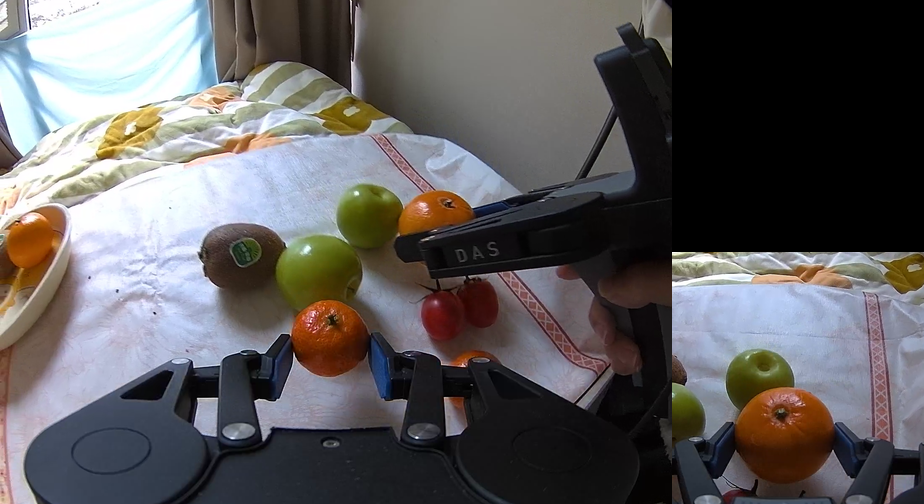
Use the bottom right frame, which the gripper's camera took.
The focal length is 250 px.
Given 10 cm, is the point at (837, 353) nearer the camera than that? No.
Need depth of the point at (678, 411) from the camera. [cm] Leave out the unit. 16.4
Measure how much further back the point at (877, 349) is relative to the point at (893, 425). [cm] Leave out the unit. 5.7
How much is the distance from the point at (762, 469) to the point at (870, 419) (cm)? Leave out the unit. 11.4
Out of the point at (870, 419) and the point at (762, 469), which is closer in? point at (762, 469)
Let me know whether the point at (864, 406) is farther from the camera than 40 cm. No.
